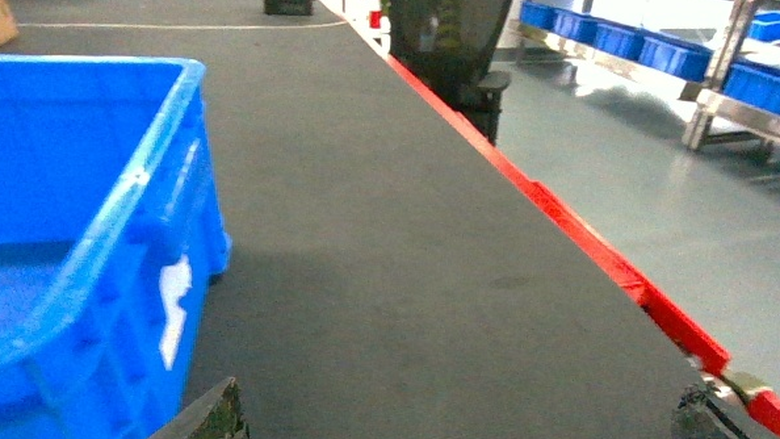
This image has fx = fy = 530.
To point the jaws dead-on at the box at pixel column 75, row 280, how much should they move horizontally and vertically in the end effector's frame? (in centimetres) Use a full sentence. Aligning the claw with the box at pixel column 75, row 280 in gripper coordinates takes 13.7cm to the left and 2.8cm down.
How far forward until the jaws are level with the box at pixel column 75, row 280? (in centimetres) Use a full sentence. Moving straight along its axis, the tool tip reaches the level of the box at pixel column 75, row 280 after 9.1cm.
